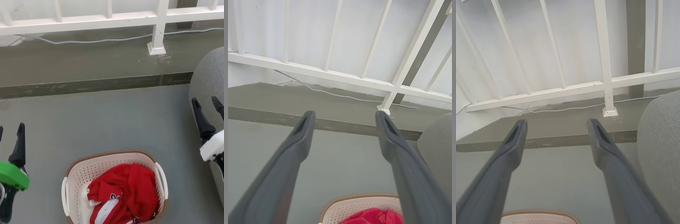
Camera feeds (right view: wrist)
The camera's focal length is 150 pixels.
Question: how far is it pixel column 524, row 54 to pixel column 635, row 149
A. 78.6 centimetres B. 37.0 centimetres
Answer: A. 78.6 centimetres

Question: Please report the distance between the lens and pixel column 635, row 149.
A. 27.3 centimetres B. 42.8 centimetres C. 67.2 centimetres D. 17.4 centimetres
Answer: C. 67.2 centimetres

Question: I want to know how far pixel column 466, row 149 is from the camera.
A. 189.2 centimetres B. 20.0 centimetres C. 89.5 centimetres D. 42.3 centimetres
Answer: C. 89.5 centimetres

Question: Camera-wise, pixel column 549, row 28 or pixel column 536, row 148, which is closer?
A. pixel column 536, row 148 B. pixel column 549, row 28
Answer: B. pixel column 549, row 28

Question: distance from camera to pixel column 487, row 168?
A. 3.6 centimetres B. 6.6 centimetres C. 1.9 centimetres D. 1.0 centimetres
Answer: B. 6.6 centimetres

